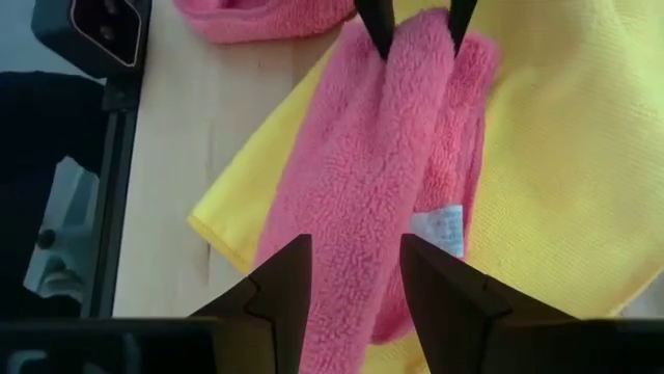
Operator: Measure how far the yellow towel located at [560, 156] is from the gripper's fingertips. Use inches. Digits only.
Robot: 4.3
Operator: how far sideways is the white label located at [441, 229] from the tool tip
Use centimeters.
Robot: right by 3.4
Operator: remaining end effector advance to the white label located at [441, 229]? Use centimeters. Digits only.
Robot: 2.5
